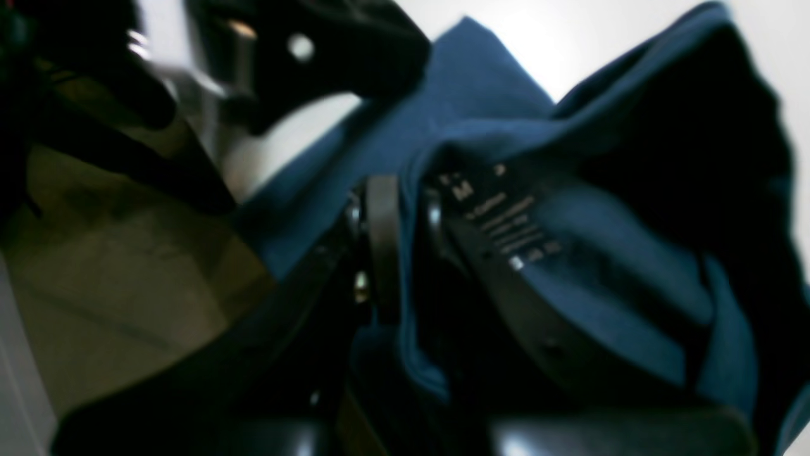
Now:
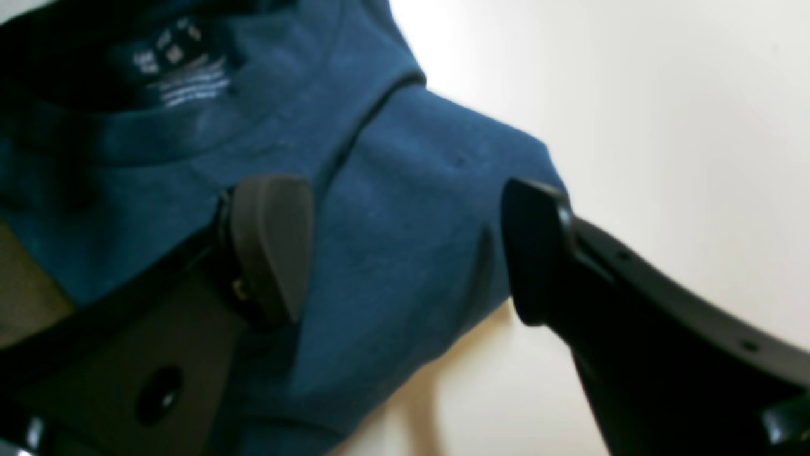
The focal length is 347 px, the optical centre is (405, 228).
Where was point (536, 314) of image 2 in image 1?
on the gripper
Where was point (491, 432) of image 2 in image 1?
out of view
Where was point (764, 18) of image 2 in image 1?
out of view
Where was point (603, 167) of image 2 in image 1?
out of view
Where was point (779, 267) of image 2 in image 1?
out of view
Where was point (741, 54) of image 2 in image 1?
out of view
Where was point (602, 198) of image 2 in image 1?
out of view
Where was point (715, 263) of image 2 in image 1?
out of view
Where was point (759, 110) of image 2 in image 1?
out of view
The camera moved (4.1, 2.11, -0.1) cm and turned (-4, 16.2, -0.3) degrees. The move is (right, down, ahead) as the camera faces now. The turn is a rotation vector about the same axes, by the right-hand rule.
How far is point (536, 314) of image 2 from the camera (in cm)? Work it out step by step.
Match in image 1: it moves with the camera, so can't triangulate
Depth by eye ≈ 8.6 cm
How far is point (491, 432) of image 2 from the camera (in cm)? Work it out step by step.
Match in image 1: out of view, so can't triangulate
Depth by eye ≈ 19.2 cm
